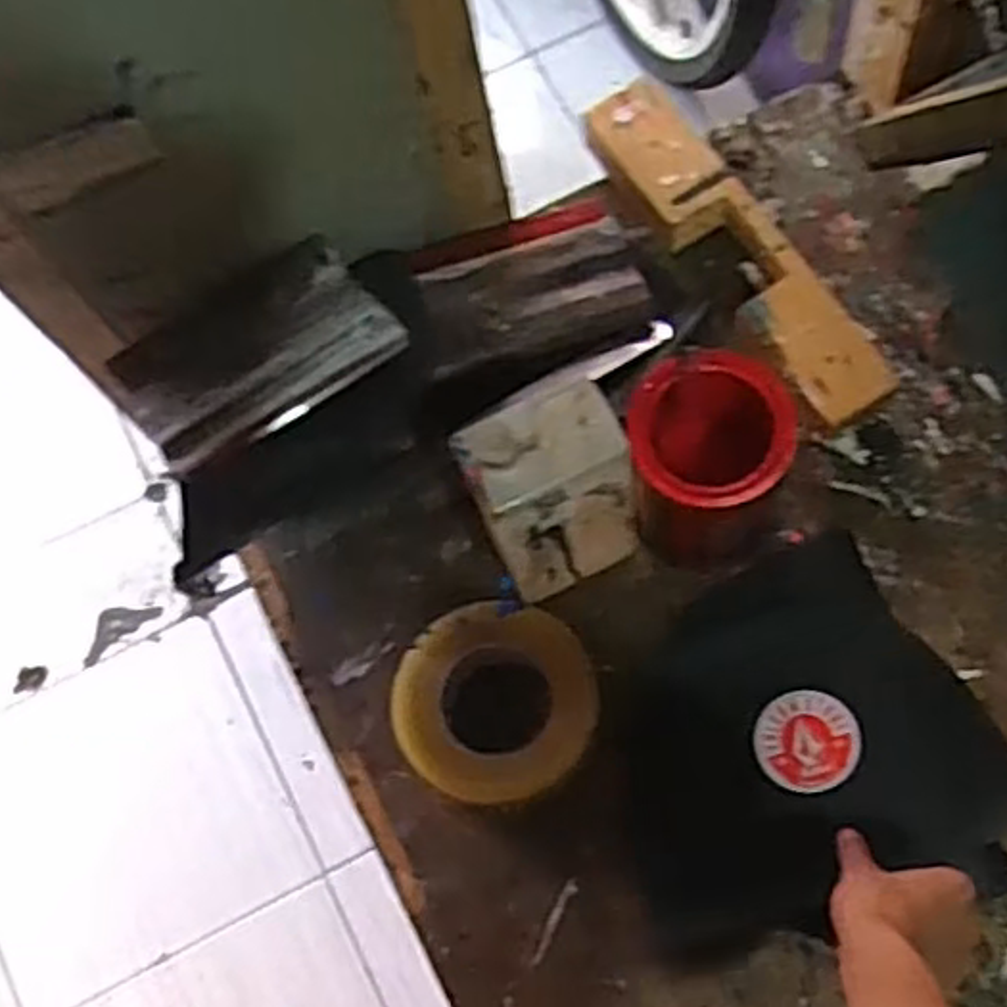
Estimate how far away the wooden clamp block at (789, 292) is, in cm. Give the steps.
Edge pixels: (604, 101), (863, 415)
Actual span ≈ 32.0 cm
Span in pixels = √((863 - 604)² + (415 - 101)²) = 407 px
Focal length ≈ 1120 px
Depth = focal length × actual span / span in pixels = 1120 × 32.0 / 407 = 88.1 cm
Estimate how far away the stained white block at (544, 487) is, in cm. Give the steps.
Edge pixels: (516, 395), (598, 574)
Actual span ≈ 13.2 cm
Span in pixels = √((598 - 516)² + (574 - 395)²) = 197 px
Depth = focal length × actual span / span in pixels = 1120 × 13.2 / 197 = 75.0 cm
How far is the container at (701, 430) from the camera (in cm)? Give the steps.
Edge pixels: (624, 429), (799, 429)
Actual span ≈ 12.5 cm
Span in pixels = 799 - 624 = 175 px
Depth = focal length × actual span / span in pixels = 1120 × 12.5 / 175 = 80.0 cm
